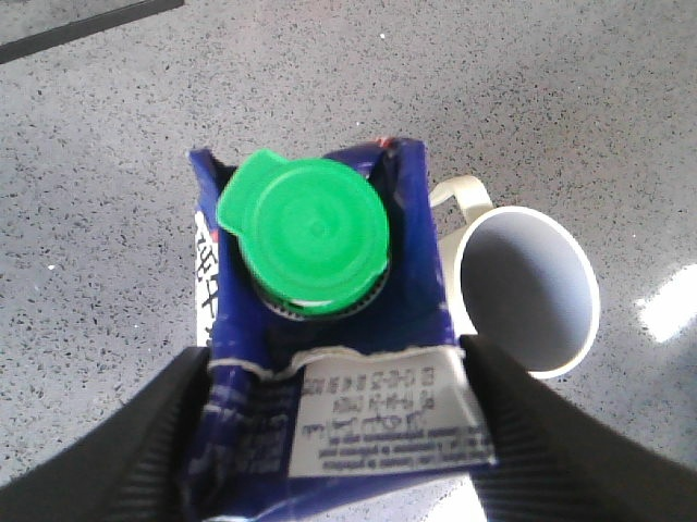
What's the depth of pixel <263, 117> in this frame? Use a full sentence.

The depth at pixel <263, 117> is 13.7 inches.

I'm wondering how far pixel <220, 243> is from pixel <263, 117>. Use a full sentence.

From pixel <263, 117> to pixel <220, 243> it is 10.2 inches.

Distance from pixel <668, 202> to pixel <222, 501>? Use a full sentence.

The actual distance between pixel <222, 501> and pixel <668, 202> is close to 17.4 inches.

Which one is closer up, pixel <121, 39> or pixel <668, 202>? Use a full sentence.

From the camera's viewpoint, the closer of pixel <121, 39> and pixel <668, 202> is pixel <121, 39>.

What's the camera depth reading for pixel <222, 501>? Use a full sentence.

Pixel <222, 501> has a depth from the camera of 3.6 inches.

